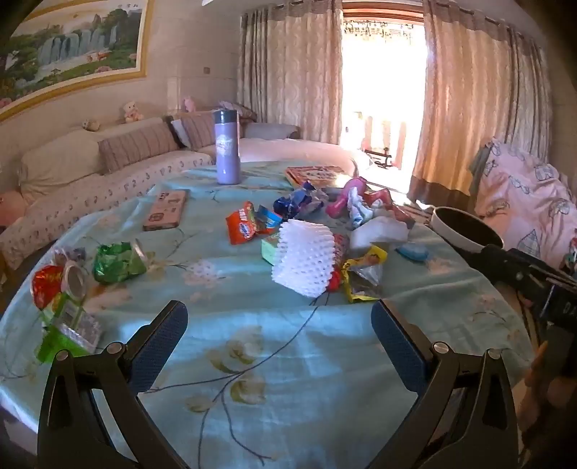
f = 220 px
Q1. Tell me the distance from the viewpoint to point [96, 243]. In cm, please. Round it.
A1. 36 centimetres.

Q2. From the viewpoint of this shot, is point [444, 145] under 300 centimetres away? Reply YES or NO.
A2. YES.

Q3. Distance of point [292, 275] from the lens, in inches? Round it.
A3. 9 inches.

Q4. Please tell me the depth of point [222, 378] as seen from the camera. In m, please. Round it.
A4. 0.16 metres.

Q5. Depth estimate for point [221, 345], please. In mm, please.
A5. 187 millimetres.

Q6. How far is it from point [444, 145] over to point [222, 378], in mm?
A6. 2209 millimetres.

